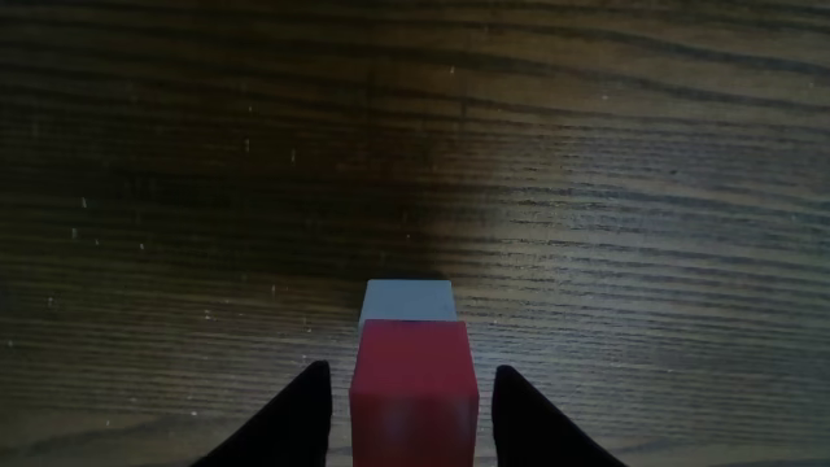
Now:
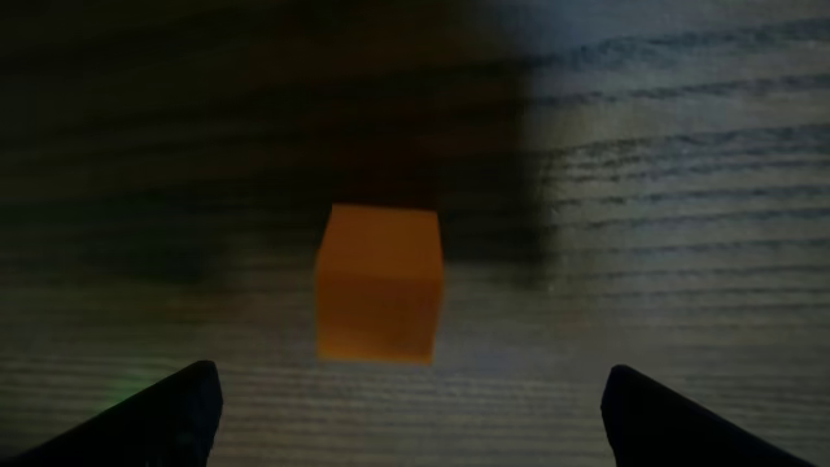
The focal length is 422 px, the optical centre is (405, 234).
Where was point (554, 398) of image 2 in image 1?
out of view
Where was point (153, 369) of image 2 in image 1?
out of view
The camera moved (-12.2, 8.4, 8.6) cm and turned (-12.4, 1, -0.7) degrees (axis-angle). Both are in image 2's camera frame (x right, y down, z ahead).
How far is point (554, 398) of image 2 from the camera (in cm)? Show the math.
Same point in image 1: out of view, so can't triangulate
Estimated depth ≈ 14.0 cm
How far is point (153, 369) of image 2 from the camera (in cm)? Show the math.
Same point in image 1: out of view, so can't triangulate
Estimated depth ≈ 13.2 cm
